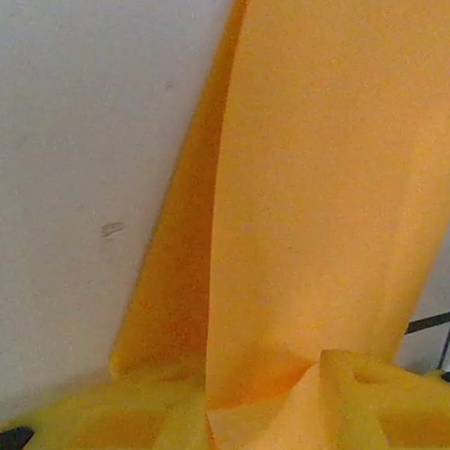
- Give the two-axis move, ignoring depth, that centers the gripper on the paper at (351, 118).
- 0.017 meters right / 0.037 meters up.
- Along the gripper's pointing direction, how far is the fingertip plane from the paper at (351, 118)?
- About 0.034 meters.
